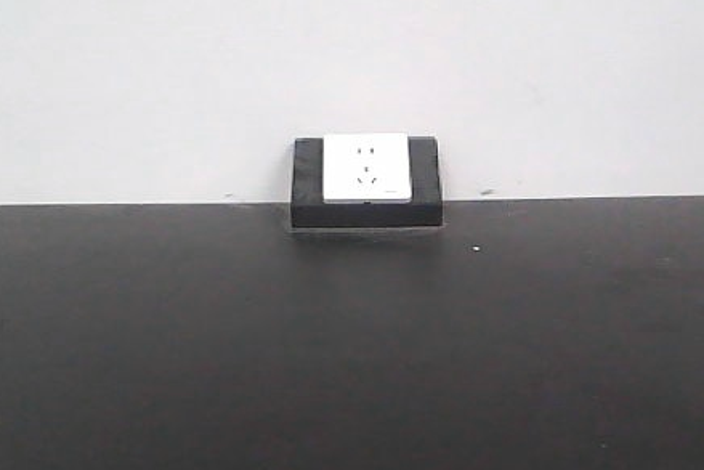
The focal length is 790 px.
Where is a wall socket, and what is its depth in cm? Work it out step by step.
Location: (364, 162)
Endpoints: (323, 168), (409, 168)
Size in pixels = 409 - 323 = 86 px
Physical size ≈ 8.5 cm
Distance from the camera = focal length × physical size / size in pixels = 790 × 8.5 / 86 = 78.1 cm
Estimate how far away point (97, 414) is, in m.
0.47
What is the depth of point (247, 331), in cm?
56.5
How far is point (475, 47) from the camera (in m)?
0.78
